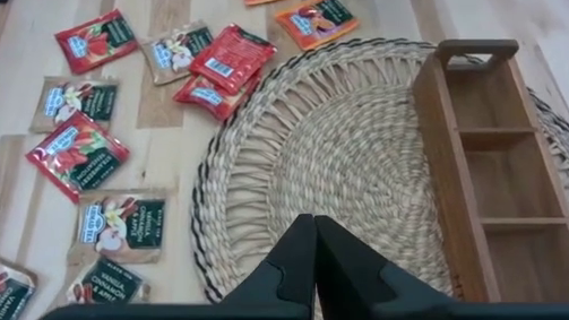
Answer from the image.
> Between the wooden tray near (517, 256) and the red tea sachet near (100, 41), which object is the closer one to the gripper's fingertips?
The wooden tray
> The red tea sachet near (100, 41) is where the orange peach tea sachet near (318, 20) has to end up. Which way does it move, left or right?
Left
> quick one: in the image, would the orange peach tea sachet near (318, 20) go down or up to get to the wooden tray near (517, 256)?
Down
